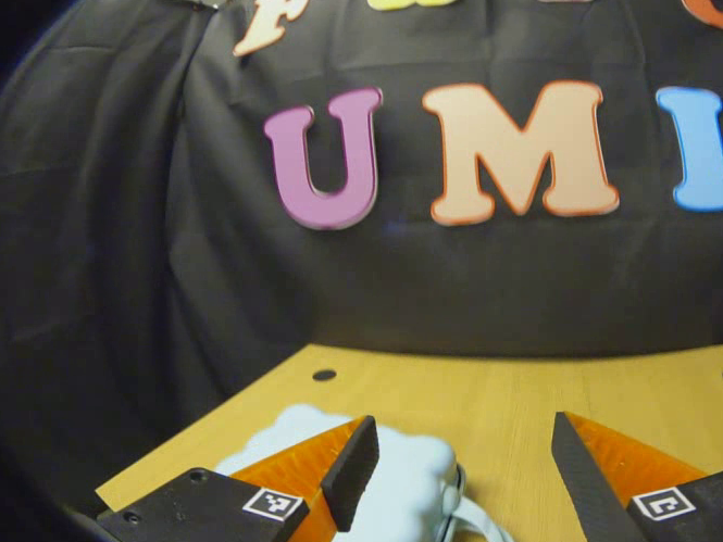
Prompt: Who is nearer to the camera, the spot at pixel column 536, row 9 or the spot at pixel column 349, row 24?
Response: the spot at pixel column 536, row 9

Prompt: Depth estimate for the spot at pixel column 719, row 54, please. Report lengths in metres.
Response: 0.286 metres

Prompt: does the spot at pixel column 216, row 425 sit closer to the lens than the spot at pixel column 656, row 487 does
Response: no

Prompt: how far apart the spot at pixel column 349, row 24 and the spot at pixel column 719, row 54
Report lengths in metres.
Response: 0.847 metres

Prompt: How long would a straight line from the spot at pixel column 720, row 343 to the spot at pixel column 653, row 160 be (metres)?
Response: 0.500 metres

